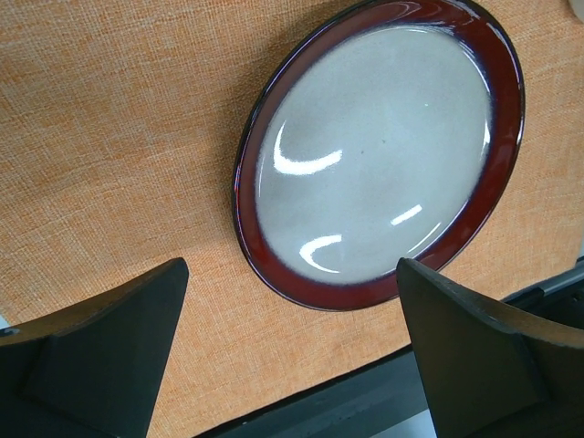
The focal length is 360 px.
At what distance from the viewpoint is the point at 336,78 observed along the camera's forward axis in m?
0.188

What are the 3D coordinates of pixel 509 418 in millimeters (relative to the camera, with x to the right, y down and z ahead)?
(44, 40, 72)

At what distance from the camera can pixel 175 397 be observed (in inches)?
10.23

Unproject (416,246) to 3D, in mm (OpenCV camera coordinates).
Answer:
(94, 17, 274)

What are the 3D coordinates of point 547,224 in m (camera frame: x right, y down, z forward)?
(0.236, -0.001, 0.331)

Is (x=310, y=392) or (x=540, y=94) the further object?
(x=310, y=392)

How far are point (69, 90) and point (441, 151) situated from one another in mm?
214

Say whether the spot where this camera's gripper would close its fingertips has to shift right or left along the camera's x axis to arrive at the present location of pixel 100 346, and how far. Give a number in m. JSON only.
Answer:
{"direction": "left", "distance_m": 0.044}

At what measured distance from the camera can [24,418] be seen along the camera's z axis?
64 mm

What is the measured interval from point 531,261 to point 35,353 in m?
0.397

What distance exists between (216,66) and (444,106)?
0.140 meters

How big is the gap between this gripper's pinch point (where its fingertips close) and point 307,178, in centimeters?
7.7

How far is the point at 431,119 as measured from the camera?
0.731ft

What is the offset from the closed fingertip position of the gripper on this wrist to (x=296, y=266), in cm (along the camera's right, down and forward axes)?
(0.3, 1.1, 8.9)

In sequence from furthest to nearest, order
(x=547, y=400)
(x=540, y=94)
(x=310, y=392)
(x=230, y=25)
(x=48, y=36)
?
(x=310, y=392) > (x=540, y=94) > (x=230, y=25) > (x=48, y=36) > (x=547, y=400)

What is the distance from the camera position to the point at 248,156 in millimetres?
183

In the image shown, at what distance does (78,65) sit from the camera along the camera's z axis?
14.9 cm

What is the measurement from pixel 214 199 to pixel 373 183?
0.330 ft

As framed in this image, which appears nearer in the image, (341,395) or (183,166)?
(183,166)

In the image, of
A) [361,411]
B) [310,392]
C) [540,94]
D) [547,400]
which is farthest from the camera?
[361,411]

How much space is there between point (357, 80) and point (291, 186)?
0.224 ft

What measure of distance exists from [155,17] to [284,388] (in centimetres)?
26.9

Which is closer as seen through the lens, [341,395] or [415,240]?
[415,240]

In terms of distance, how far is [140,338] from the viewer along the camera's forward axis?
0.344ft

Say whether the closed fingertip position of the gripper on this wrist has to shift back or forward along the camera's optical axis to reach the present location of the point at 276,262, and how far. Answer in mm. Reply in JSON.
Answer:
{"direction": "forward", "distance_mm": 78}

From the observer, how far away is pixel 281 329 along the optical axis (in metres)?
0.274

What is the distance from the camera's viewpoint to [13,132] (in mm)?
151
